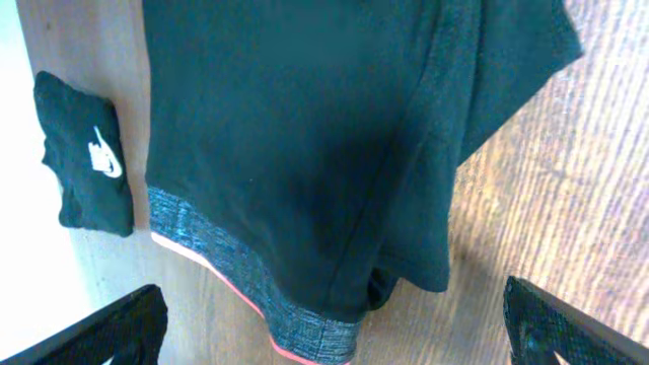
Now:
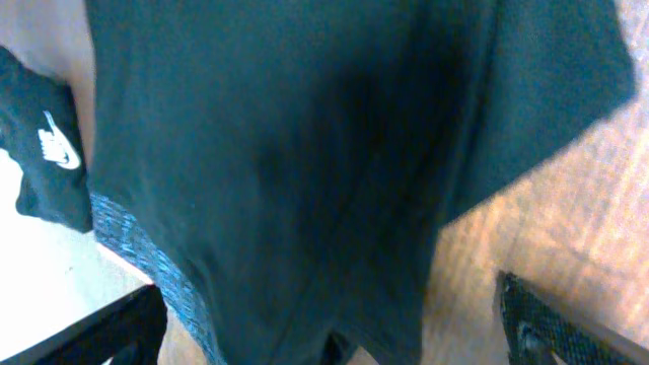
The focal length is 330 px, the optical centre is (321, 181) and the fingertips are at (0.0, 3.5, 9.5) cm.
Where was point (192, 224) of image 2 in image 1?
[250, 196]
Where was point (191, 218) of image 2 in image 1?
[249, 191]
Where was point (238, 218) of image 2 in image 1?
[293, 182]
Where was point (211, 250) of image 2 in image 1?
[269, 213]
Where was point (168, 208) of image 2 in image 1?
[227, 187]
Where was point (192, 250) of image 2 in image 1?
[250, 218]
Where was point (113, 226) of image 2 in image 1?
[168, 215]
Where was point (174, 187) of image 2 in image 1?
[234, 167]
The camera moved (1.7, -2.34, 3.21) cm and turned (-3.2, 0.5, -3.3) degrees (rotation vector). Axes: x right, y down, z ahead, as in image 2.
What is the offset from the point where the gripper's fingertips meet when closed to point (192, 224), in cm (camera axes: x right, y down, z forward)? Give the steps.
Match in image 1: (250, 196)
Lens distortion: small
With the camera's turn undone = (250, 196) rotated by (3.2, -0.5, 3.3) degrees = (247, 173)
Shift in x = 247 - 192 = 55 px
Pixels from centre = 247 - 321 = -74 px
Depth = (focal length * move right - pixels from centre * move ahead) / shift = (330 * 1.7 - (-74) * 3.21) / 55 = (561 - (-237.54)) / 55 = 798.54 / 55 = 14.5 cm
Right of the camera = (x - centre x) * depth / focal length = (192 - 321) * 14.5 / 330 = -5.7 cm
Down from the camera = (y - centre y) * depth / focal length = (224 - 181) * 14.5 / 330 = 1.9 cm
Offset = (right, down, depth) - fingertips = (-5.7, 1.9, 14.5) - (0.0, 3.5, 9.5) = (-5.7, -1.6, 5.0) cm
Between the fingers? no
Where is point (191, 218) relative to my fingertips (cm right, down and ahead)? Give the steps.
Match in image 1: (249, 191)
Lens distortion: small
With the camera's turn undone = (249, 191) rotated by (3.2, -0.5, 3.3) degrees = (246, 168)
Shift in x = 246 - 191 = 55 px
Pixels from centre = 246 - 321 = -75 px
Depth = (focal length * move right - pixels from centre * move ahead) / shift = (330 * 1.7 - (-75) * 3.21) / 55 = (561 - (-240.75)) / 55 = 801.75 / 55 = 14.6 cm
Right of the camera = (x - centre x) * depth / focal length = (191 - 321) * 14.6 / 330 = -5.8 cm
Down from the camera = (y - centre y) * depth / focal length = (218 - 181) * 14.6 / 330 = 1.6 cm
Offset = (right, down, depth) - fingertips = (-5.8, 1.6, 14.6) - (0.0, 3.5, 9.5) = (-5.8, -1.9, 5.1) cm
Between the fingers? no
